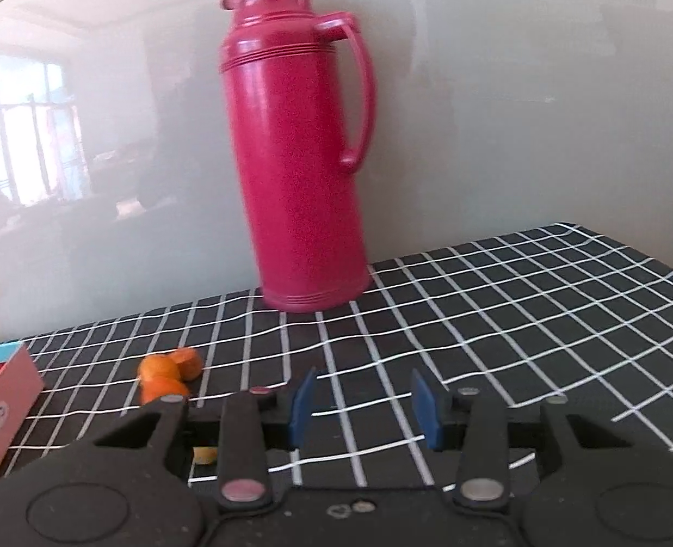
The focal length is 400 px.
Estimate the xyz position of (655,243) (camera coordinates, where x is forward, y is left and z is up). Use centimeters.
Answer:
(61.8, -62.8, 6.3)

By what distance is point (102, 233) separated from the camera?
0.489 metres

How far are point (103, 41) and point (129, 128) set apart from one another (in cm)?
13.5

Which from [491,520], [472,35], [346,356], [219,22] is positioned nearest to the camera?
[491,520]

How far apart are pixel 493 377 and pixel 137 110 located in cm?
50.1

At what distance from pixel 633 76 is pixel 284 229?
65.0 cm

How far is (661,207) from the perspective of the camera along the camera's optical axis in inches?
23.41

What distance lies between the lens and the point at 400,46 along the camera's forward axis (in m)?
0.464

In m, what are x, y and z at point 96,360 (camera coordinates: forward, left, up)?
(0.403, 0.280, -0.099)

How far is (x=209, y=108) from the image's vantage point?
0.462 m

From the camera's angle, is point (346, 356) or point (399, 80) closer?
point (346, 356)

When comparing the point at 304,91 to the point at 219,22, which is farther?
the point at 219,22

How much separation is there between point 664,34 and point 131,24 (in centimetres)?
90.3

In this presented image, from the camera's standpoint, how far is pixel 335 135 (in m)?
0.399

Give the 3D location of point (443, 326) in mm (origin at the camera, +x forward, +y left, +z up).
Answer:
(369, -100, -50)

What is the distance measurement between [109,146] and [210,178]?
0.152 meters

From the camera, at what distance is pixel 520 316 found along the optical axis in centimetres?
35.8

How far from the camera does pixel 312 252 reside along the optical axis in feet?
1.391

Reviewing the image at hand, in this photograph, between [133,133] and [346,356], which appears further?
[133,133]

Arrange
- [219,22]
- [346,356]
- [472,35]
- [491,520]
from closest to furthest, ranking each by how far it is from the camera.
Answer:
[491,520]
[346,356]
[219,22]
[472,35]

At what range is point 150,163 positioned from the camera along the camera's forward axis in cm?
47.1

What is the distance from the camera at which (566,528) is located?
0.137 feet

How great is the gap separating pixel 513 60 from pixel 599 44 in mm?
191
